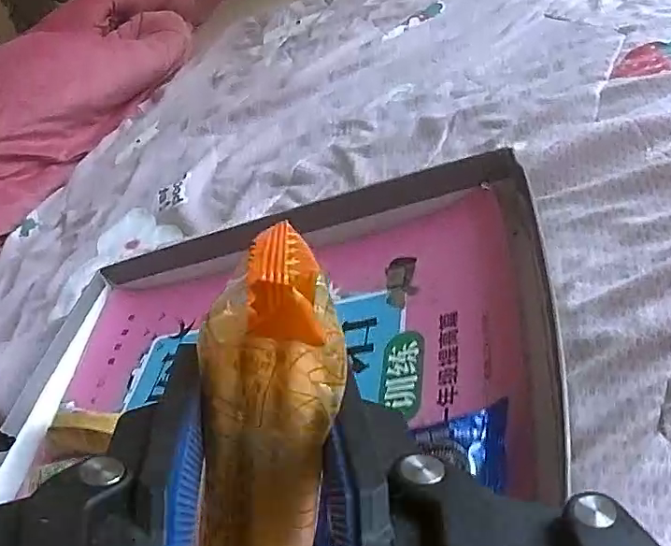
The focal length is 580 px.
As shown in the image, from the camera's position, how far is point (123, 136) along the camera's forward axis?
805mm

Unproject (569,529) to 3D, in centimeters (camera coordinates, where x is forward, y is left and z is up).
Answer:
(7.3, -3.5, -3.8)

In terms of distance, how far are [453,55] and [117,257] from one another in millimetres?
373

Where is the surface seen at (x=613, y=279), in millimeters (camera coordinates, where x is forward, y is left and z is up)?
(236, -124, -5)

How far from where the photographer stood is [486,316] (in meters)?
0.253

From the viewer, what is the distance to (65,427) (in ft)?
0.915

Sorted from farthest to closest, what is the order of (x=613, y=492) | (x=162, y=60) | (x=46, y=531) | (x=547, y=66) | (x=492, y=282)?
(x=162, y=60) → (x=547, y=66) → (x=492, y=282) → (x=613, y=492) → (x=46, y=531)

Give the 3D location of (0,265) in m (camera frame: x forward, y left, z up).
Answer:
(0.599, 0.395, 0.002)

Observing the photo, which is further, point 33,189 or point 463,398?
point 33,189

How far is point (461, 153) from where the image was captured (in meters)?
0.384

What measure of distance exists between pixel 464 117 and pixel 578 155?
132 mm

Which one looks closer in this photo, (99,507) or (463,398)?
(99,507)

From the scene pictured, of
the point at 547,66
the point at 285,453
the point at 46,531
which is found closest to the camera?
the point at 46,531

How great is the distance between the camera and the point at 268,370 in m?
0.101

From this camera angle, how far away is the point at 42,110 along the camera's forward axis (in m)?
0.753

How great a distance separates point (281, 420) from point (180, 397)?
0.060 ft

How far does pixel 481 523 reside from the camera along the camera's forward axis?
7.3 cm

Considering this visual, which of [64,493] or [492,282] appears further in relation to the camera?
[492,282]

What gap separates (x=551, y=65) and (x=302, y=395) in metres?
0.408

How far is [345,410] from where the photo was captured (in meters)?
0.100

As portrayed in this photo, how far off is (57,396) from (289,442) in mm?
299

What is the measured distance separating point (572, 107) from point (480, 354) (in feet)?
0.691

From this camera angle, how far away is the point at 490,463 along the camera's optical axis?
17.9cm
